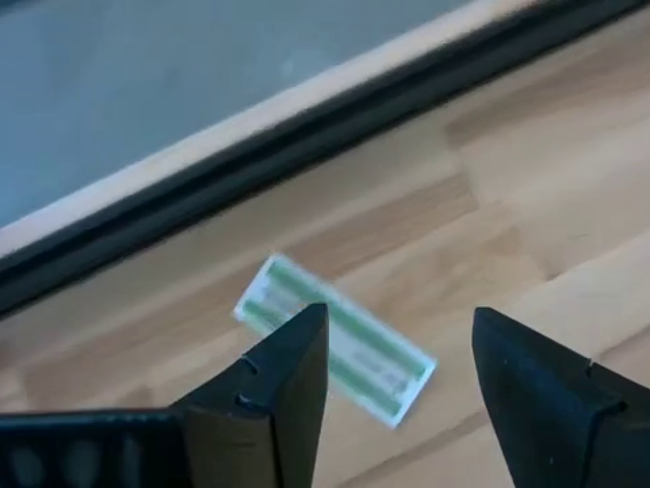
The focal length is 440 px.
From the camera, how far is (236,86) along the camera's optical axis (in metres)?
0.230

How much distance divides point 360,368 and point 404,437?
0.117 ft

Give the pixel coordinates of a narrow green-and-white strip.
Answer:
[333, 338]

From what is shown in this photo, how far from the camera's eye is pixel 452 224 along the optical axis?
201mm

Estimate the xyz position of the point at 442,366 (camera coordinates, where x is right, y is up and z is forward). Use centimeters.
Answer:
(5.3, -5.5, 19.2)

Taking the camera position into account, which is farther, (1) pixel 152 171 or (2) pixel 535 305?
(1) pixel 152 171

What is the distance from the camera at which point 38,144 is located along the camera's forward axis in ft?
0.796

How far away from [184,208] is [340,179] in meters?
0.073

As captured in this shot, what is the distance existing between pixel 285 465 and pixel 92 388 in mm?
180

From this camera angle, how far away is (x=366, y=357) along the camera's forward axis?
197 mm

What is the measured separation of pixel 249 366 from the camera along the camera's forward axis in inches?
2.91

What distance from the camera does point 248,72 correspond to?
0.231 m

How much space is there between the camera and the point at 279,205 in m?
0.214

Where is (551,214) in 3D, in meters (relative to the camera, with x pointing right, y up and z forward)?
(0.106, 0.014, 0.195)

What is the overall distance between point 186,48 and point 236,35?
0.090 ft

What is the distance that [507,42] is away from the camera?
0.643ft

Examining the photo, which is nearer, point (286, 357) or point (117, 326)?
point (286, 357)

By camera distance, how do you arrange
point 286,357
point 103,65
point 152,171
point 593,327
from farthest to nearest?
point 103,65 > point 152,171 > point 593,327 > point 286,357
